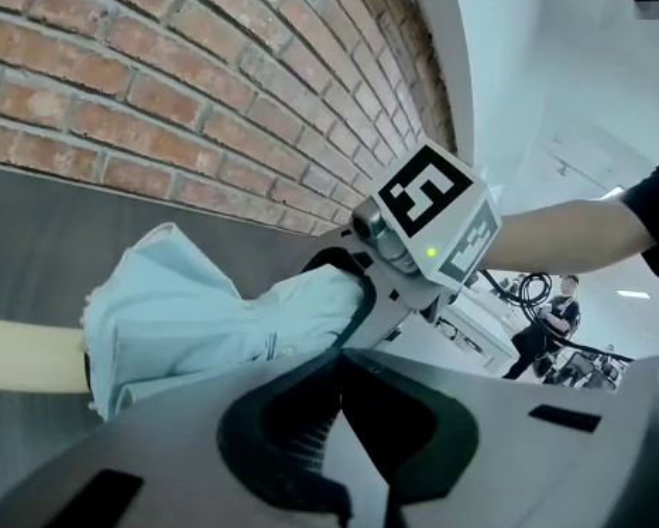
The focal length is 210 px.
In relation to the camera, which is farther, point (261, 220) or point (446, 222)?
point (261, 220)

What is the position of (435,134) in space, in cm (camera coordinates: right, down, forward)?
(45.2, -55.3, 75.6)

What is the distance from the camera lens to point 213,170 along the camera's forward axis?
33.0cm

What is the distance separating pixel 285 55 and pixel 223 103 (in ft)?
0.459

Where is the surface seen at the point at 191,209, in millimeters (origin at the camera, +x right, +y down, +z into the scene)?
(-250, -94, 342)

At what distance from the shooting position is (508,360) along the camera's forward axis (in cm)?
73.1

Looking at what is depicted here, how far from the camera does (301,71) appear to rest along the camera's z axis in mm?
305

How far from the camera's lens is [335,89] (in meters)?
0.372

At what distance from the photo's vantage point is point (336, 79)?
35.8 centimetres

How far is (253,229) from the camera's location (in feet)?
1.400

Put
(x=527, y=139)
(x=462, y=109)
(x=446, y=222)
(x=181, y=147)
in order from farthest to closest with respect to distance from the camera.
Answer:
1. (x=527, y=139)
2. (x=462, y=109)
3. (x=181, y=147)
4. (x=446, y=222)

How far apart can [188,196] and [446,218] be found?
1.292 feet

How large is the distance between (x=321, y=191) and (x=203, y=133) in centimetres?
31.7

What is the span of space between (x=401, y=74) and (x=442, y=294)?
0.637 m

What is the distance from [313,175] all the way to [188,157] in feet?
0.931

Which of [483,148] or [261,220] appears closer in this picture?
[261,220]

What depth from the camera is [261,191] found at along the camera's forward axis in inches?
16.76

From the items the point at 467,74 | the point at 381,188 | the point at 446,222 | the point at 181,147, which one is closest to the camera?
the point at 446,222

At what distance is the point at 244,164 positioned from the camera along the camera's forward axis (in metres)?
0.364

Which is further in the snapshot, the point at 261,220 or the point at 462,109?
the point at 462,109

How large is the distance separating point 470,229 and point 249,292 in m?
0.238

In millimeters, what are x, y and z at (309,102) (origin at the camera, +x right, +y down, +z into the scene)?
(-44, -324, 360)

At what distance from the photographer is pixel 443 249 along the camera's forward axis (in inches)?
4.26
